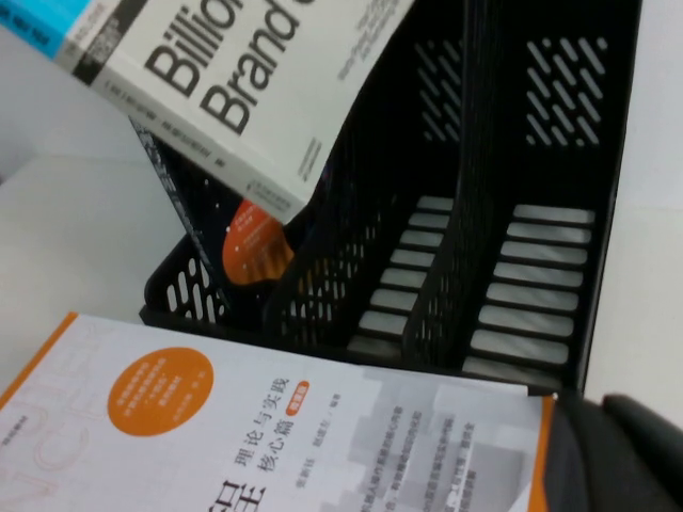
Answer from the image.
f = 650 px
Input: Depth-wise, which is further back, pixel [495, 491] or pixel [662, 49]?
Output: Pixel [662, 49].
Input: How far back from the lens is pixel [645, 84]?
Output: ~432mm.
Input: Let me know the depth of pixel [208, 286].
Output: ~425mm.
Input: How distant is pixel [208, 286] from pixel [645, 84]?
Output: ~317mm.
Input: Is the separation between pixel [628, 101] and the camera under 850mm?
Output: Yes.
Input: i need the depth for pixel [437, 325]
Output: ~369mm.
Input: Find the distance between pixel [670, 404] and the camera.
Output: ~371mm.
